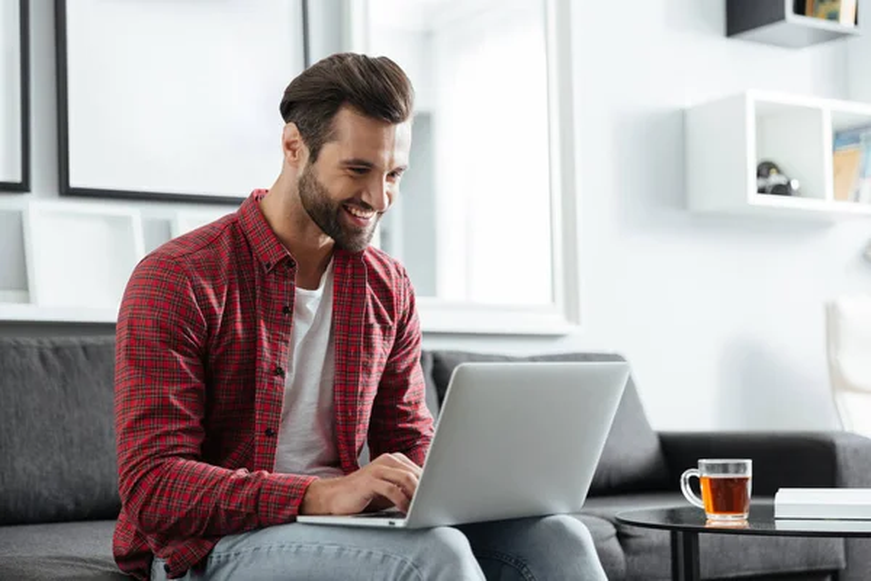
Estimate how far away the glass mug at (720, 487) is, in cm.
183.3
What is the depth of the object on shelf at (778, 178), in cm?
369.7
